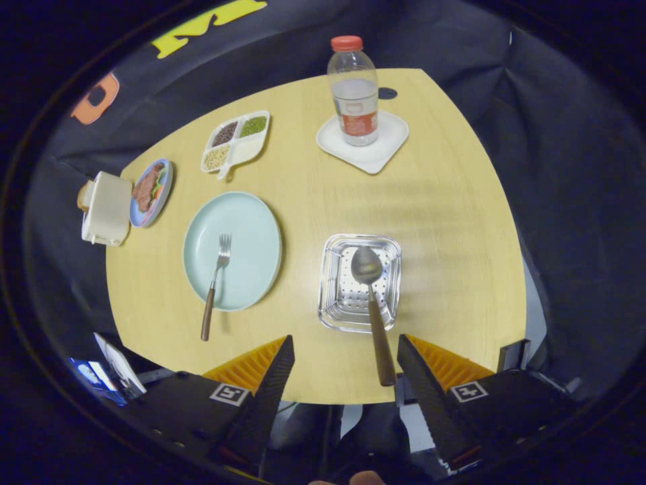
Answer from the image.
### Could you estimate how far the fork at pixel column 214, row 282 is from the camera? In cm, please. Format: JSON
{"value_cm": 30.9}

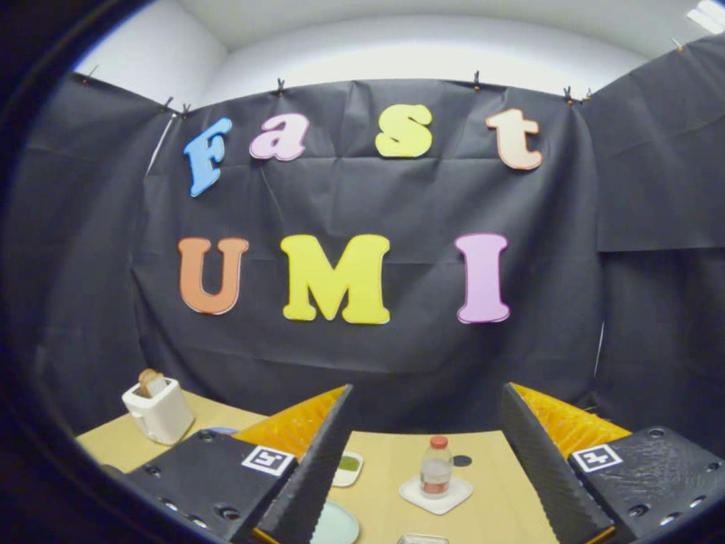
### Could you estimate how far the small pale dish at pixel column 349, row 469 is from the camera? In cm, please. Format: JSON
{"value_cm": 53.0}

